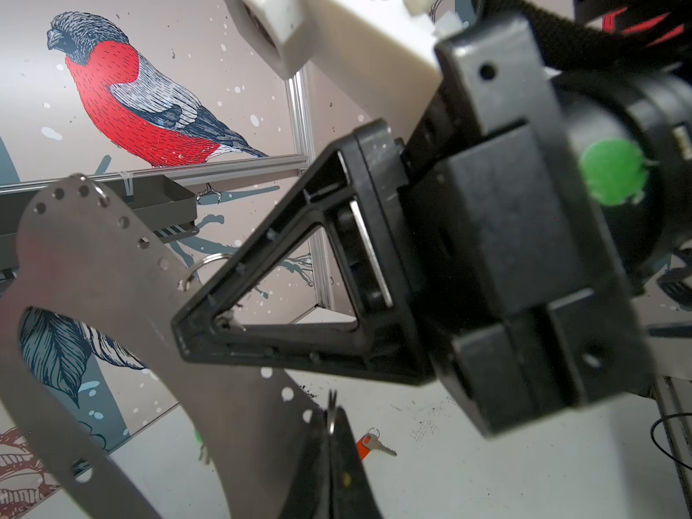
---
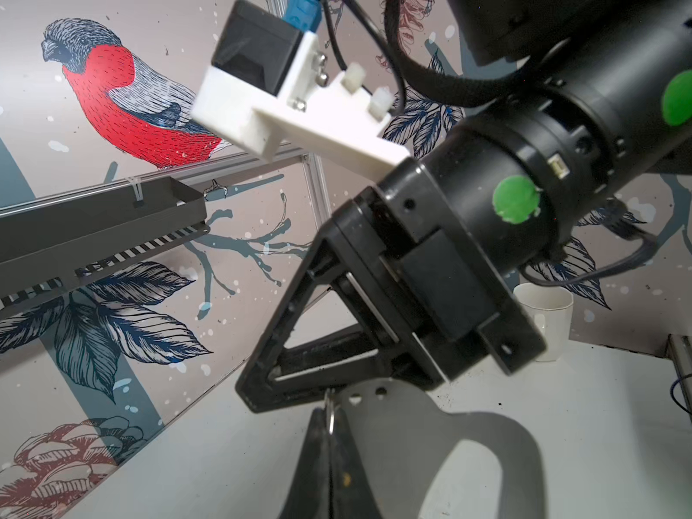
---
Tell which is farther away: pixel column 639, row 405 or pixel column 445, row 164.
Ranking pixel column 639, row 405 and pixel column 445, row 164 by depth, the farther comes out as pixel column 639, row 405.
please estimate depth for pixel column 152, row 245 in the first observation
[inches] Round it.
The camera sees pixel column 152, row 245 in the first observation at a depth of 4 inches.
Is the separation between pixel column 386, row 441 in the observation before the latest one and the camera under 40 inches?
yes
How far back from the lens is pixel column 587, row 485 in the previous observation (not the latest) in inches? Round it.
Pixel column 587, row 485 in the previous observation (not the latest) appears at a camera distance of 15 inches.
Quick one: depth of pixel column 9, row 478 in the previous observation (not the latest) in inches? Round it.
The z-distance from the camera to pixel column 9, row 478 in the previous observation (not the latest) is 16 inches.
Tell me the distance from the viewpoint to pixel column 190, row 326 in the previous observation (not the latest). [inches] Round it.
The estimated depth of pixel column 190, row 326 in the previous observation (not the latest) from the camera is 4 inches.
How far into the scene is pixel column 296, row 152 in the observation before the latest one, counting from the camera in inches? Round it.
Relative to the camera, pixel column 296, row 152 in the observation before the latest one sits at a depth of 32 inches.
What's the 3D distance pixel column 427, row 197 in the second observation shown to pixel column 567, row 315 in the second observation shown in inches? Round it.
Measured point to point, pixel column 427, row 197 in the second observation shown and pixel column 567, row 315 in the second observation shown are 21 inches apart.
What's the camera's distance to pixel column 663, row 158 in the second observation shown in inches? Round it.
Seen from the camera, pixel column 663, row 158 in the second observation shown lies at a depth of 5 inches.
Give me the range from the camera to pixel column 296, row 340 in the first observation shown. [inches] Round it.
The camera sees pixel column 296, row 340 in the first observation shown at a depth of 3 inches.
